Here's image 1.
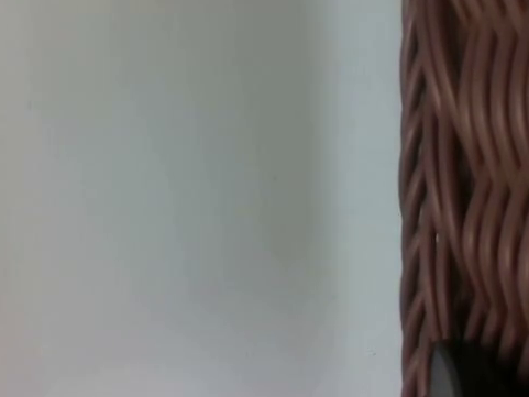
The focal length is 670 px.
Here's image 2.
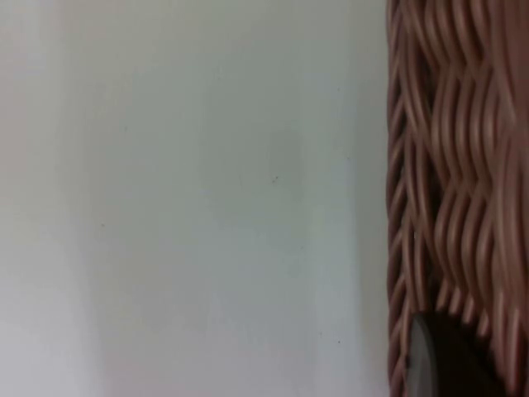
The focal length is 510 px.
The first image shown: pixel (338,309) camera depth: 331 millimeters
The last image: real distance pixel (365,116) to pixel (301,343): 119 millimeters
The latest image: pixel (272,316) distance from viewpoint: 250 millimeters
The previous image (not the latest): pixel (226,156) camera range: 289 millimeters
